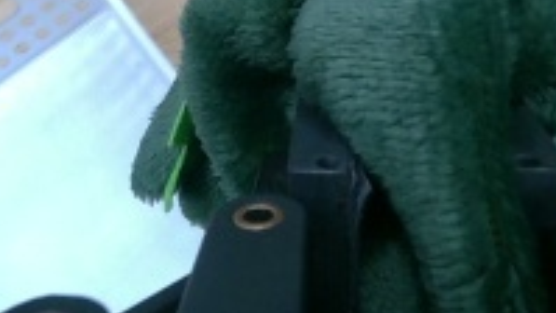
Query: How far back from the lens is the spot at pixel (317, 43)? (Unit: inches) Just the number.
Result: 3.3
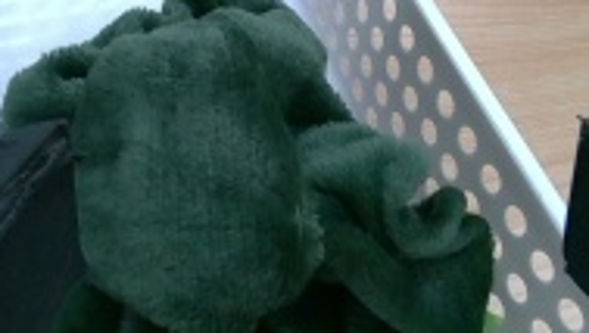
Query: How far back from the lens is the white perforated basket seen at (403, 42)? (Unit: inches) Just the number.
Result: 8.9
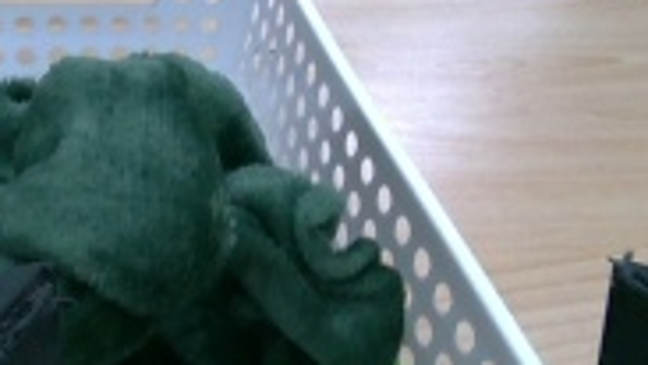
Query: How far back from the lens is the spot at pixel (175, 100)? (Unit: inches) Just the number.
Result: 8.0
